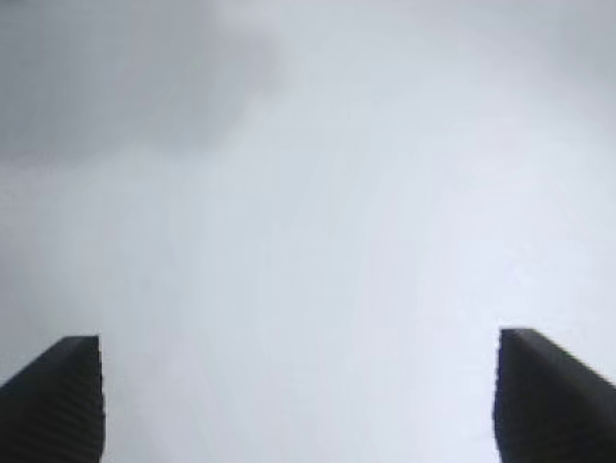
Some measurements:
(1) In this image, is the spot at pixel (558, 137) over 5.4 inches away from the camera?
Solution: yes
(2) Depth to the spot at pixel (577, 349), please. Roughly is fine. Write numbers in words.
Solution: thirteen inches
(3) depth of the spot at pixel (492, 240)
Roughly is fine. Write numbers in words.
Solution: twelve inches
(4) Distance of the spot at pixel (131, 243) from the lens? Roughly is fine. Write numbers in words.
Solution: eleven inches
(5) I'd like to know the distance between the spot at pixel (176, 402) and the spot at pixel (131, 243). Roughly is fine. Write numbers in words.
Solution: three inches
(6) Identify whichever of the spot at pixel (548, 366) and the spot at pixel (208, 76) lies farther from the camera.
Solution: the spot at pixel (208, 76)
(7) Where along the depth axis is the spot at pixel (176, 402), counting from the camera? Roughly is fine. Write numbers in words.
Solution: twelve inches
